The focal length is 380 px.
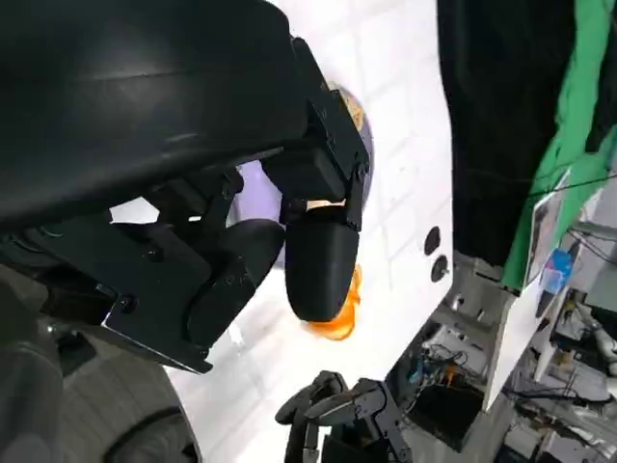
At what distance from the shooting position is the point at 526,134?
80.2 centimetres

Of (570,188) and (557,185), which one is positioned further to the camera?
(570,188)

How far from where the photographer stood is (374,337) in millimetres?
652

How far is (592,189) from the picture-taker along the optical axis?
1.31 metres

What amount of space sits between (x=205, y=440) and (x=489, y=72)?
0.83 metres

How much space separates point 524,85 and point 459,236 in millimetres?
428

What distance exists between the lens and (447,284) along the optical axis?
0.84 meters

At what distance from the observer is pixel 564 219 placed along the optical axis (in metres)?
1.14

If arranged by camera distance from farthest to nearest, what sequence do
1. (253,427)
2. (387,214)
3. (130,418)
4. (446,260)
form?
(130,418) > (446,260) > (387,214) > (253,427)

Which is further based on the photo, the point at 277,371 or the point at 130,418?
the point at 130,418

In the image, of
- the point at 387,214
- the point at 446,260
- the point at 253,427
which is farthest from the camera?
the point at 446,260

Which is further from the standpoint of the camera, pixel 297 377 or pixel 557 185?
pixel 557 185

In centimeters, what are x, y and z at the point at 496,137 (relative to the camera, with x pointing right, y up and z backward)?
(40.9, 21.5, -84.3)

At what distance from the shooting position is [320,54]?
38.7 centimetres

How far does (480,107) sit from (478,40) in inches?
5.36

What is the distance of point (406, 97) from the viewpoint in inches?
20.51

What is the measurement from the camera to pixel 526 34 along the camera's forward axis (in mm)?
707

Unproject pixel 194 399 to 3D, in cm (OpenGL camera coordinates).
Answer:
(-12.3, -17.3, -38.9)

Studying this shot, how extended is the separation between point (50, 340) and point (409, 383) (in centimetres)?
132.7

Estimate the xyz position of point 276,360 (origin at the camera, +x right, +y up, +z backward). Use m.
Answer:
(-0.046, -0.158, -0.470)

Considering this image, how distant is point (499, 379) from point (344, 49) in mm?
1345

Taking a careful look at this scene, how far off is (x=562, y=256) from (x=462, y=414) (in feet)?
5.21

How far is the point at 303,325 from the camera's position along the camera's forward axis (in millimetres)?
491
